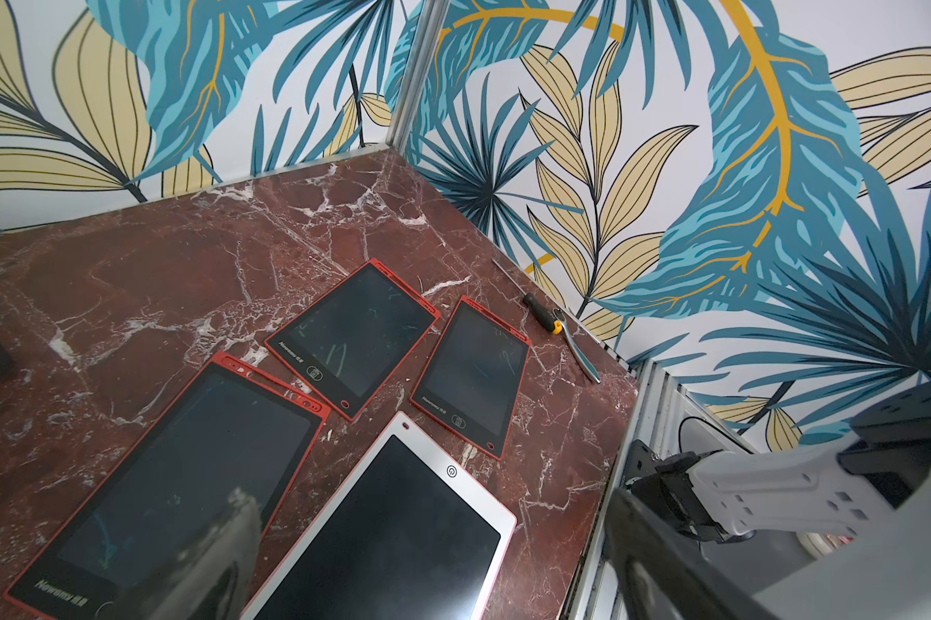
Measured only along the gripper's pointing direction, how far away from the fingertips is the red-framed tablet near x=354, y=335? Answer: around 13.8 inches
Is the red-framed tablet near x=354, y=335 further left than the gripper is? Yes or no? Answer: yes
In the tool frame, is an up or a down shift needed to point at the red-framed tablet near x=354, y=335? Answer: down
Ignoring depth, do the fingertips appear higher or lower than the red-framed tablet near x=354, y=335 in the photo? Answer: lower
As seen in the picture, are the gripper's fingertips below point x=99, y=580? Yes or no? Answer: no
